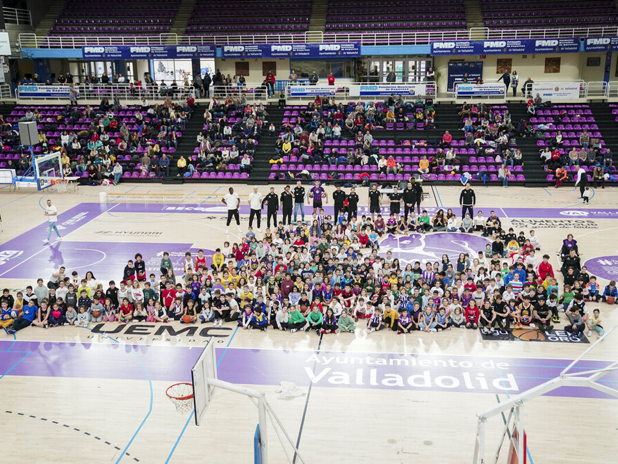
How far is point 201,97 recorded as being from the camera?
133ft

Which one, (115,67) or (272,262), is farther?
(115,67)

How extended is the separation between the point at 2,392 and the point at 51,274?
24.7 ft

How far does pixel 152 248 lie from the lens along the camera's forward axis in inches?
874

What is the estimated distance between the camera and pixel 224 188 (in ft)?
105

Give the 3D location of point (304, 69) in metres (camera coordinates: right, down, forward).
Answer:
(-0.29, -11.21, 42.94)

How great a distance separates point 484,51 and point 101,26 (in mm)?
26305

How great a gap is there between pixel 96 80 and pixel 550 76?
99.4ft

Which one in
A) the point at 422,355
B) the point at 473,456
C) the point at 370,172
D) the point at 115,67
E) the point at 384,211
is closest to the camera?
the point at 473,456

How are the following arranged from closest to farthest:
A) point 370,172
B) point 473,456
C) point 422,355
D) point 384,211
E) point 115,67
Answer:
point 473,456 < point 422,355 < point 384,211 < point 370,172 < point 115,67

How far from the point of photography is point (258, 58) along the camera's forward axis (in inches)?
1674

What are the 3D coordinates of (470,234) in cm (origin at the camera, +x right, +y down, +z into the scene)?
(607, 10, 2333)

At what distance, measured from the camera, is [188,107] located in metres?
38.3

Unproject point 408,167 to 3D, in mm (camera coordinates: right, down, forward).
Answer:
(5273, -3429, 33036)

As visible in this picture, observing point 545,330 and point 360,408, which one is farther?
point 545,330

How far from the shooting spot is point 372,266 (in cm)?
1790

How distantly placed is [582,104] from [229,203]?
80.5ft

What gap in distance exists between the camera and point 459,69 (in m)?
41.2

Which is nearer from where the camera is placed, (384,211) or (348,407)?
(348,407)

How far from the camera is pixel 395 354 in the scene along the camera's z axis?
14.1 metres

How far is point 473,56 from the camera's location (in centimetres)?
4098

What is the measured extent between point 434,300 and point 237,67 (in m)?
31.8

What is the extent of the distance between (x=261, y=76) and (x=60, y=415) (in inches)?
1366
